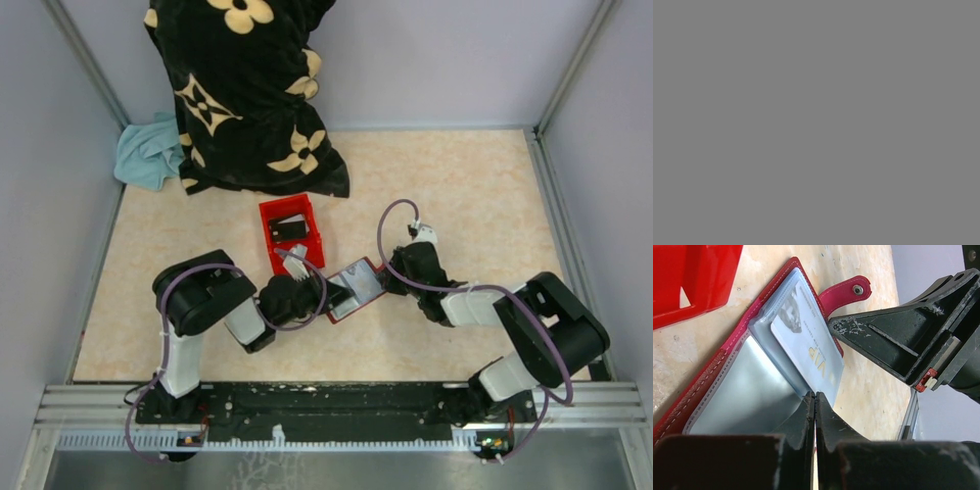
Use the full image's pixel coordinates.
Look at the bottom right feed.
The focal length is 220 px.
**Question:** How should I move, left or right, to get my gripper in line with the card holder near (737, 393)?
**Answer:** Left

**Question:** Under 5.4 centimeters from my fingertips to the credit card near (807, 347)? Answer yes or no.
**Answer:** Yes

